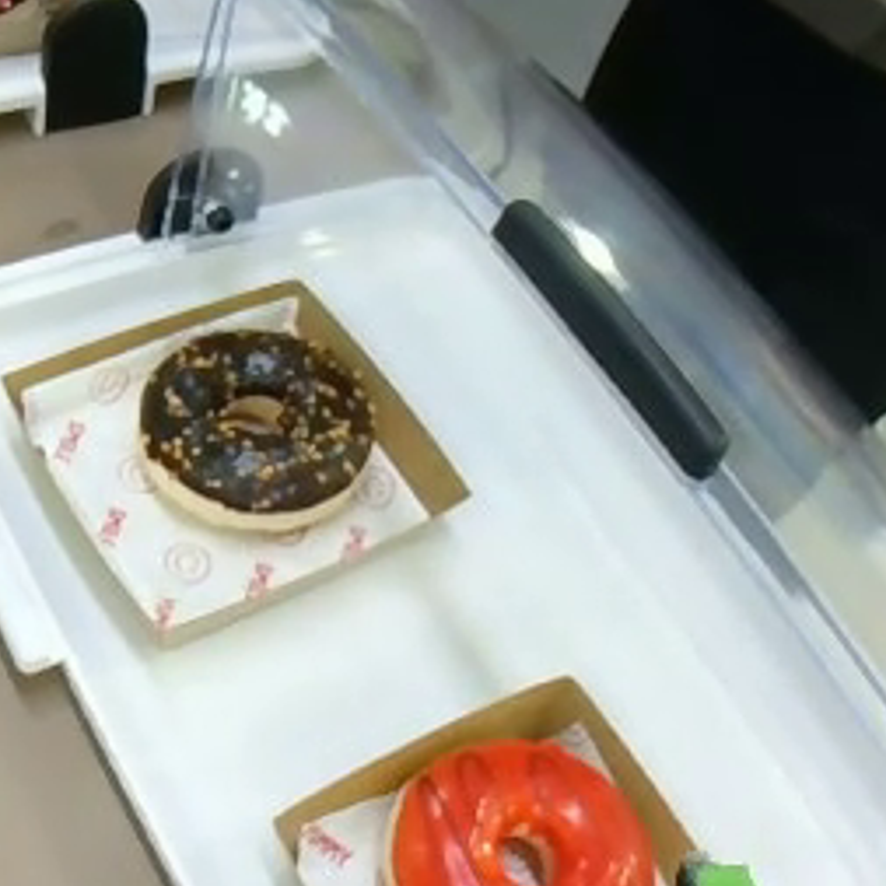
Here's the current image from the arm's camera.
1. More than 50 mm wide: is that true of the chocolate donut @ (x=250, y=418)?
Yes
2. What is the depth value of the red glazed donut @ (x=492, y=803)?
411 mm
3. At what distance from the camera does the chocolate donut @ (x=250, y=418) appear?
494 mm
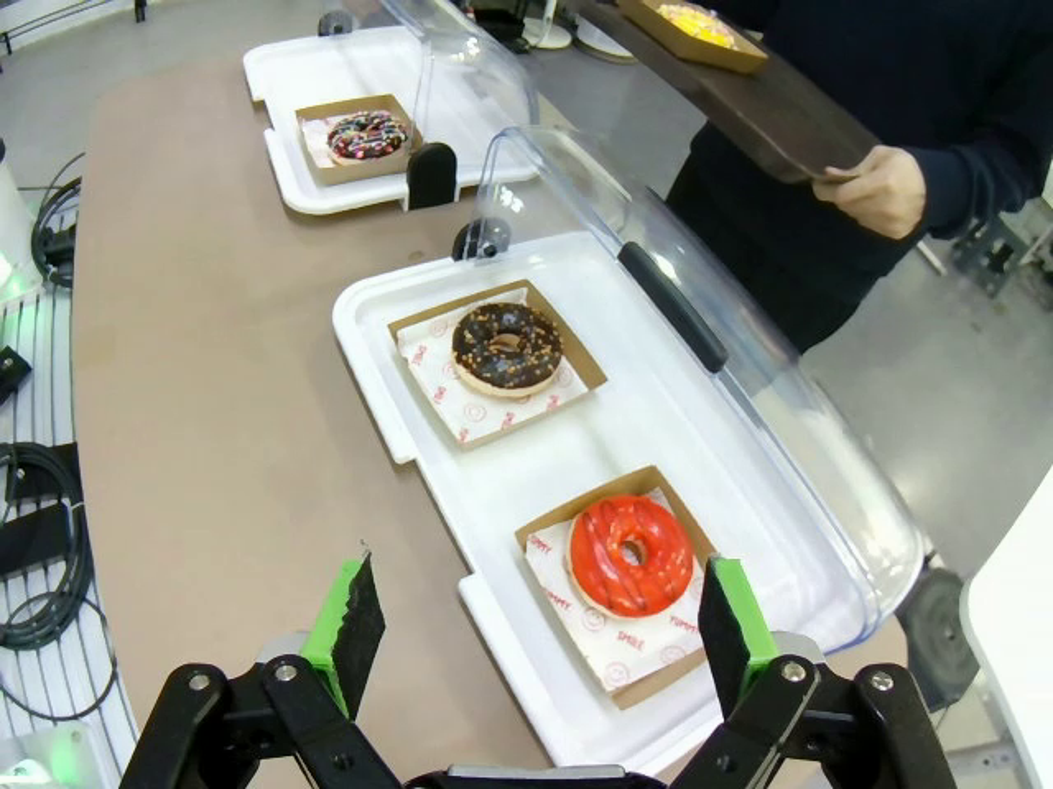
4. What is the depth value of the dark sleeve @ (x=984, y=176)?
409 mm
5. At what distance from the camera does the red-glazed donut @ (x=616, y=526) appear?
411 mm
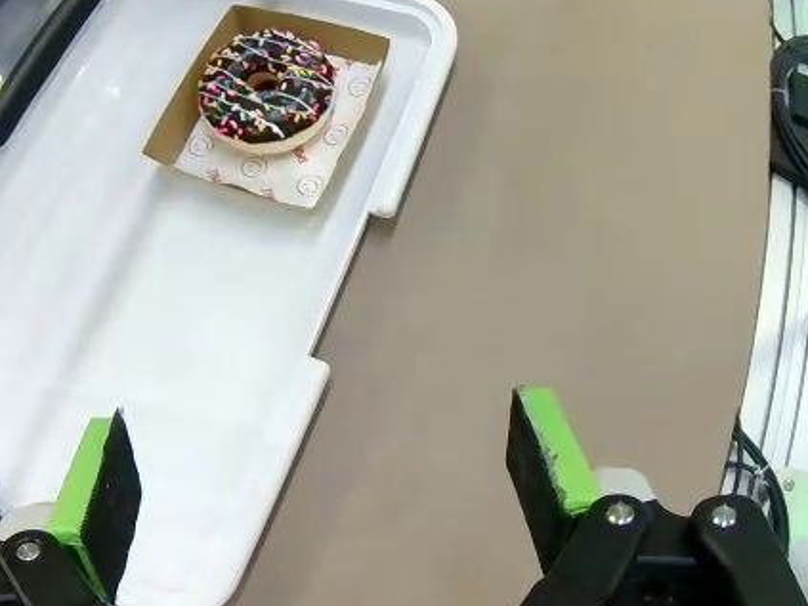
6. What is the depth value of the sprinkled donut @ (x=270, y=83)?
479 mm
